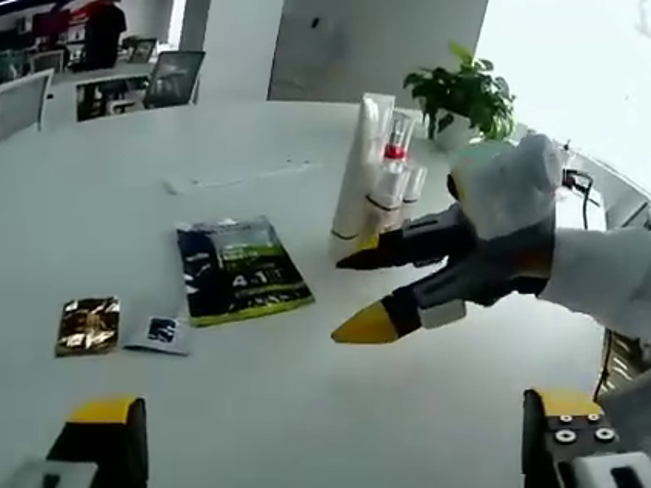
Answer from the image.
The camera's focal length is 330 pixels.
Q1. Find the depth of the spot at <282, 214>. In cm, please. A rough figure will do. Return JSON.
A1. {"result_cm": 44}

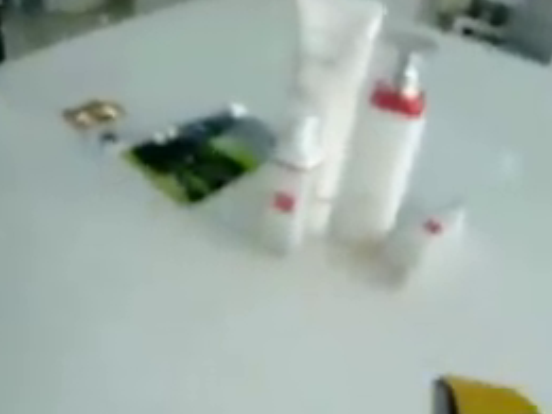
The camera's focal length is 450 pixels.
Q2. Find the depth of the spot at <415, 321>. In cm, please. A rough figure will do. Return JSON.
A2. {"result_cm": 31}

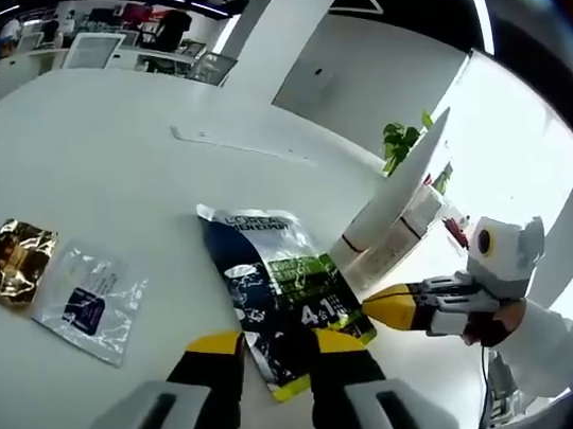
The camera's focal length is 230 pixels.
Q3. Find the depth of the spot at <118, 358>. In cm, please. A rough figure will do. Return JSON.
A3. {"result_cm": 7}

